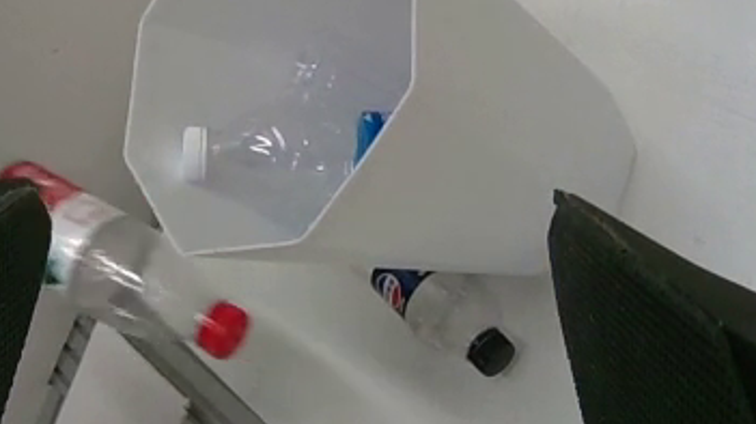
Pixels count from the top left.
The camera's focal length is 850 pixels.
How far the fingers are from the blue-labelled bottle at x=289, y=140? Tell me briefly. 397mm, roughly.
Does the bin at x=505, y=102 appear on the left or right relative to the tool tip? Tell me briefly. Easy: right.
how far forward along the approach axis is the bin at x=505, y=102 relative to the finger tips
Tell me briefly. 196mm along the approach axis.
